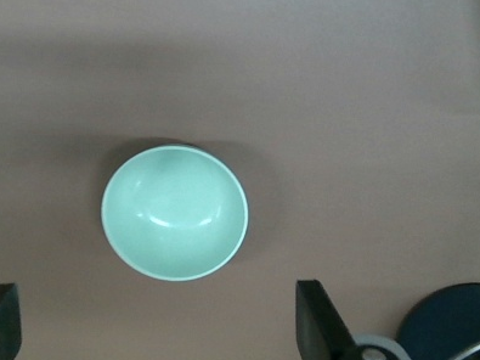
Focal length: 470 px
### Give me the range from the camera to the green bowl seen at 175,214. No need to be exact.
The green bowl seen at 175,214 sits about 48 centimetres away.

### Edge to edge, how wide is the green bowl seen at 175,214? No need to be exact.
Something like 14 centimetres.

